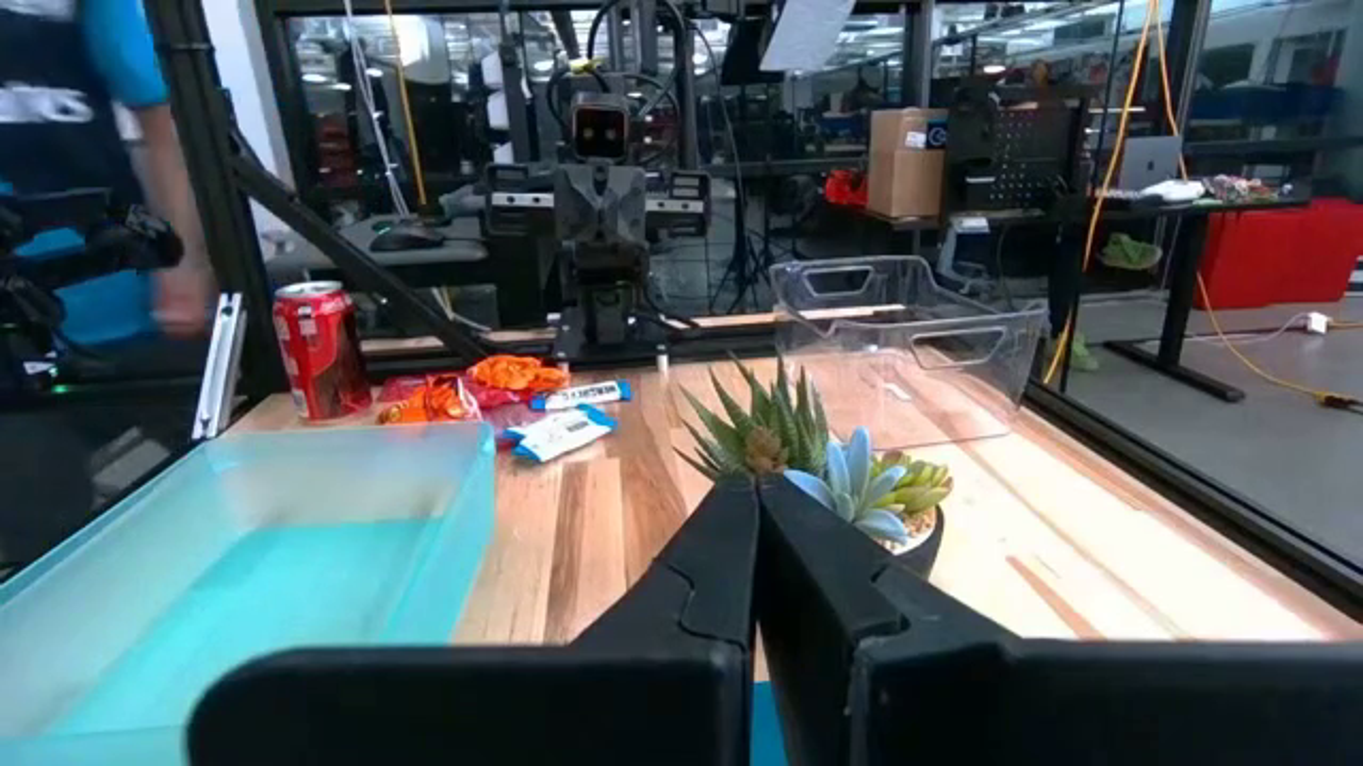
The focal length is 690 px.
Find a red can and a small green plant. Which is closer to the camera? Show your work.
Red can: at (314, 309), depth ≈ 59.5 cm
Small green plant: at (769, 439), depth ≈ 33.6 cm
Depths: 33.6 < 59.5
Closer to the camera: small green plant
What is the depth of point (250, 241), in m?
0.672
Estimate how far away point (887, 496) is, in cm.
32.9
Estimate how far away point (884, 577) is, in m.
0.070
